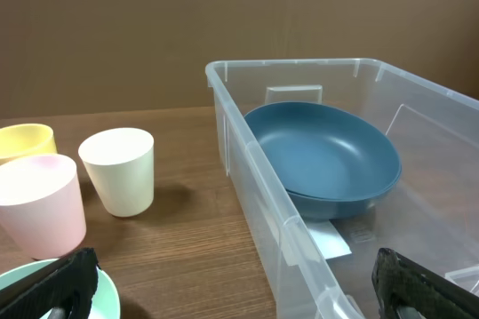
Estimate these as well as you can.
- Where do I need to move, side to side and up and down, to be pointing at the green bowl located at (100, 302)?
Options: left: 10.7 centimeters and down: 12.9 centimeters | right: 10.7 centimeters and up: 12.9 centimeters | left: 10.7 centimeters and up: 12.9 centimeters | right: 10.7 centimeters and down: 12.9 centimeters
- left: 10.7 centimeters and down: 12.9 centimeters
- How far sideways must you move the gripper to be aligned with the pink cup?
Options: right: 20.6 centimeters | left: 20.6 centimeters
- left: 20.6 centimeters
- what sideways move puts the gripper in line with the container located at (446, 218)?
Options: right: 25.1 centimeters | left: 25.1 centimeters
- right: 25.1 centimeters
- find the forward offset of the green bowl from the fingertips along the gripper's pointing direction
Options: 31.0 centimeters | 4.3 centimeters | 16.1 centimeters | 8.4 centimeters
- 8.4 centimeters
- Can you tell how far the pink cup is from the camera?
Options: 15.5 centimeters | 28.2 centimeters | 8.5 centimeters | 51.3 centimeters
- 28.2 centimeters
